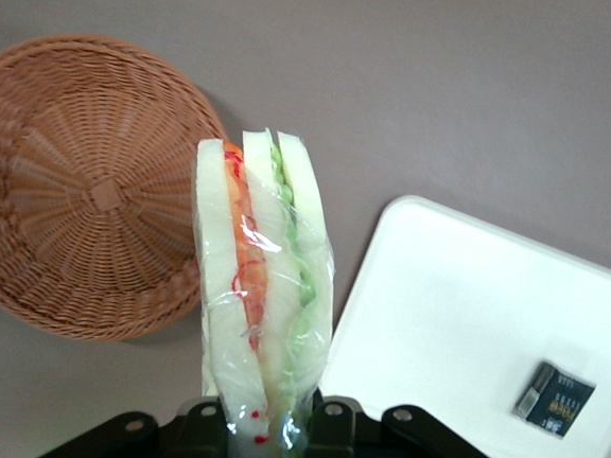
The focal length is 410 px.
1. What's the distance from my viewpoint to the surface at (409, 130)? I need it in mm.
438 millimeters
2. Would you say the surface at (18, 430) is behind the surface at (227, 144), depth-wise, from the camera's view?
yes
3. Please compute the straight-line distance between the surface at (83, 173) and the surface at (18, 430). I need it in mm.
323 millimeters
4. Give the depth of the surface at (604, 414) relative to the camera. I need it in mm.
471 millimeters
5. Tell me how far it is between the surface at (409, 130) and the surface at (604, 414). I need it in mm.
412 millimeters
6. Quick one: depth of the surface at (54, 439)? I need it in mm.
496 millimeters
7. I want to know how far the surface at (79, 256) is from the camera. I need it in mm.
447 millimeters
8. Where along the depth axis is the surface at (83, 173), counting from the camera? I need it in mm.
441 millimeters
